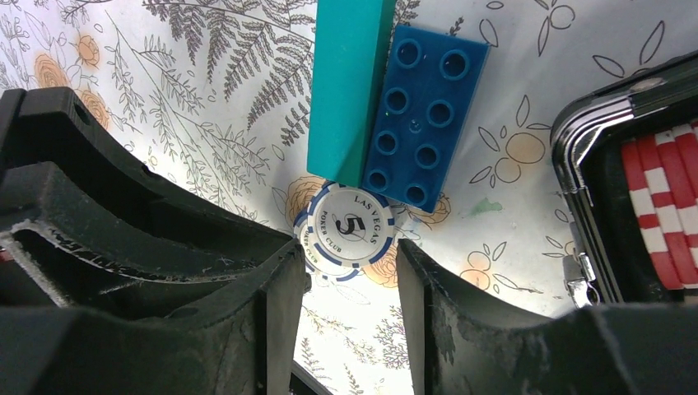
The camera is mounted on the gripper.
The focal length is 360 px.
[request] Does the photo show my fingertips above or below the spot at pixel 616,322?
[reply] Above.
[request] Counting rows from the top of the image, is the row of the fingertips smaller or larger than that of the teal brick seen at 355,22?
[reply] Larger.
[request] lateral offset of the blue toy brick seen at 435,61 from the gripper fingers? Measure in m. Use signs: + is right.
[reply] 0.029
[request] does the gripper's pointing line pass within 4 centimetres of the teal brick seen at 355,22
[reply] No.
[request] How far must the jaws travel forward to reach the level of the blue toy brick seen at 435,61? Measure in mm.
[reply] 32
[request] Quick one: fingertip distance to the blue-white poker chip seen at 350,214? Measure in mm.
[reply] 15
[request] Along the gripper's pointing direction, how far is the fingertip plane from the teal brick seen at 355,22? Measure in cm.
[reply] 4.4
